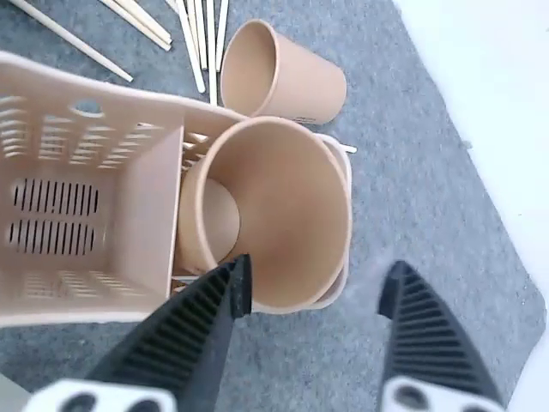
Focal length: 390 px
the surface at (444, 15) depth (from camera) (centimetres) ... 47.1
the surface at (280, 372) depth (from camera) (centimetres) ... 34.8
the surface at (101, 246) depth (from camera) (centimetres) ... 27.0
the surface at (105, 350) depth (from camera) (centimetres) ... 26.9
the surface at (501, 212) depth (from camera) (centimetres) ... 60.0
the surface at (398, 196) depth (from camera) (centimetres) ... 46.6
